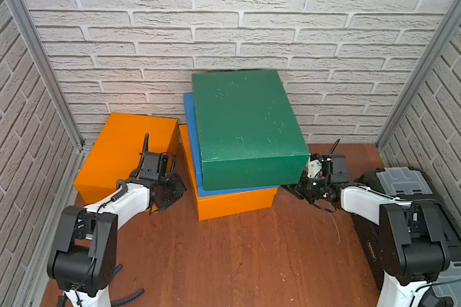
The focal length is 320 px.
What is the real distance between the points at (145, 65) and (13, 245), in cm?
66.1
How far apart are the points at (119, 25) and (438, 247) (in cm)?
94.4
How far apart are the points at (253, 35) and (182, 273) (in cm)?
73.0
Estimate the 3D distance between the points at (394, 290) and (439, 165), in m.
0.56
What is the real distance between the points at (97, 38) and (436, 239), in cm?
98.5
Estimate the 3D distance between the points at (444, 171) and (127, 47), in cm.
101.6
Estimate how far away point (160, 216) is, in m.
1.03
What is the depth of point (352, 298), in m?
0.86
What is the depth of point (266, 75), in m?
0.91
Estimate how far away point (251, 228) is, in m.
1.00
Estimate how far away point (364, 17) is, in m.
0.90
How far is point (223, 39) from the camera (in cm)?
95.3
